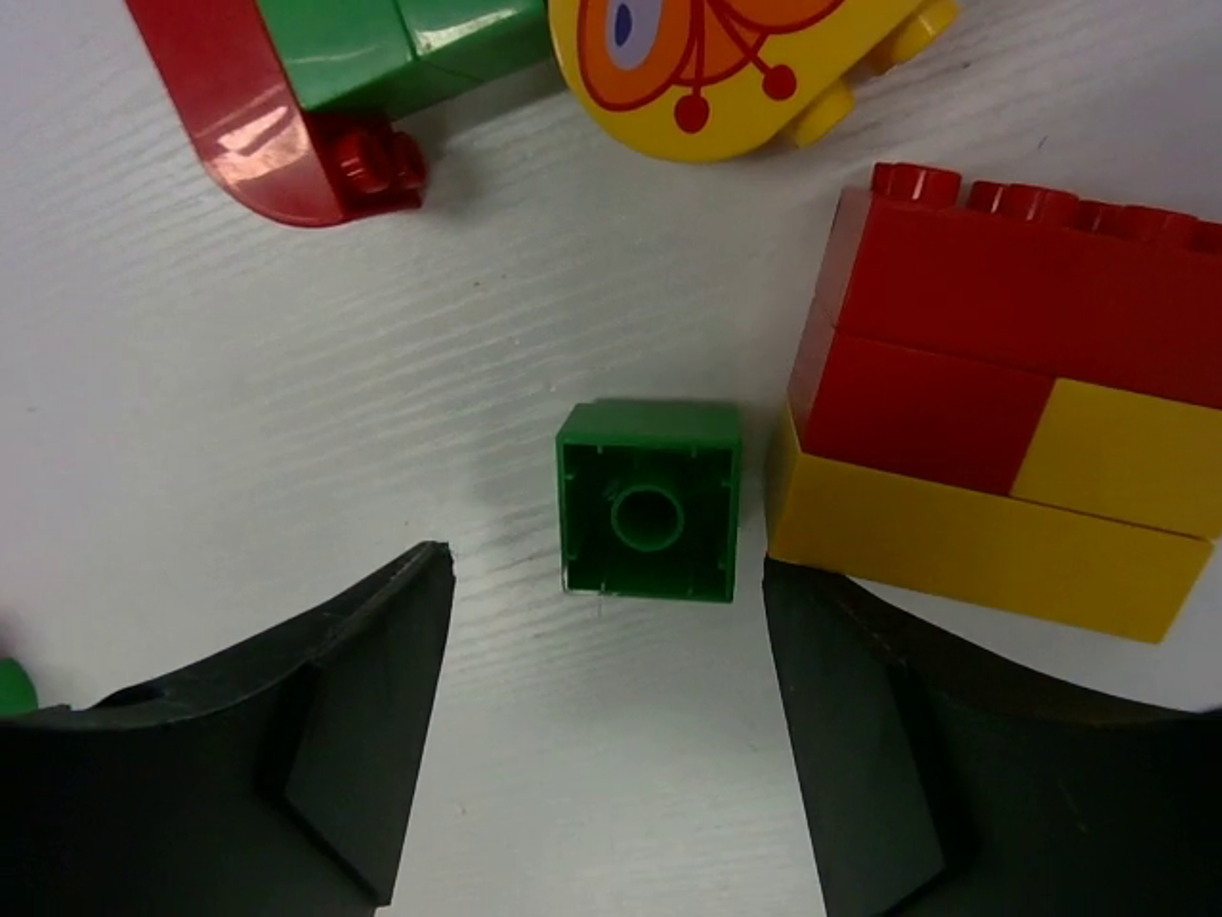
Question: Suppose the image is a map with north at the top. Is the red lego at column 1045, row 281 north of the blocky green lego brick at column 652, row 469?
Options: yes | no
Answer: yes

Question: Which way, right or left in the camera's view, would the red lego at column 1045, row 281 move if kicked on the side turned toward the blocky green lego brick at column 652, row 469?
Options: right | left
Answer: right

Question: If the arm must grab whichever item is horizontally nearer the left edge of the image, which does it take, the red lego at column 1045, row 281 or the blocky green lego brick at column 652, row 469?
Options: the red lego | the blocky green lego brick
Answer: the blocky green lego brick

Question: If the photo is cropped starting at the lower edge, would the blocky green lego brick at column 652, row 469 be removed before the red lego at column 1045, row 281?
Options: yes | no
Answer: yes

